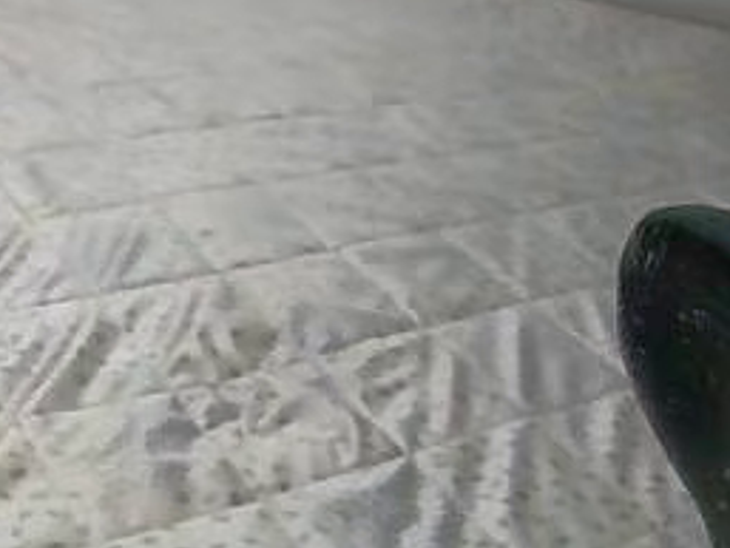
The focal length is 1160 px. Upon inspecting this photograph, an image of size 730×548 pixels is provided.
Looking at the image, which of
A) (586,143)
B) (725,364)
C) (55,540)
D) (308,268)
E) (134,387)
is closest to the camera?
(725,364)

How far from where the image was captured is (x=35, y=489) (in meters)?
0.56

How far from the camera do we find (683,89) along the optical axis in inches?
47.97

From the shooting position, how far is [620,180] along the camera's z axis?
1.01 metres

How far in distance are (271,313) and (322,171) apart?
0.20 metres

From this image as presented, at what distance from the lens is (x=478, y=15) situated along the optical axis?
1.29 metres

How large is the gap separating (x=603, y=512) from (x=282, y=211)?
31.5cm

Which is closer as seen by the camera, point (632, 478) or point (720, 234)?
point (720, 234)

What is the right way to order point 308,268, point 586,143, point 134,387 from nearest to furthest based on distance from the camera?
point 134,387, point 308,268, point 586,143

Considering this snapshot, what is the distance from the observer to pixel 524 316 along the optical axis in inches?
31.37

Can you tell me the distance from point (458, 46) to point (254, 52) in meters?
0.23

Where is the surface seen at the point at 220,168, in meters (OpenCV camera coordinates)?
(-0.111, -0.080, 0.875)

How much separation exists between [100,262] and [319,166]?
23.5 cm

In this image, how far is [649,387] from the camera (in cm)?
10.7

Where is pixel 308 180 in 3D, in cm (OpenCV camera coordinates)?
(-4.5, -7.2, 89.2)

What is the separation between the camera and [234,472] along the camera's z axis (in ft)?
1.99

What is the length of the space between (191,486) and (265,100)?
47.9cm

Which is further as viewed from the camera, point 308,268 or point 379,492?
point 308,268

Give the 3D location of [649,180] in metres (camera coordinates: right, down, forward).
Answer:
(0.238, -0.082, 1.020)

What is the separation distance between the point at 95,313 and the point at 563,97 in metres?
0.60

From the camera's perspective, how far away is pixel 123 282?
2.372 ft

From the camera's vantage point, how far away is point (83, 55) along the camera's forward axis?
3.276ft
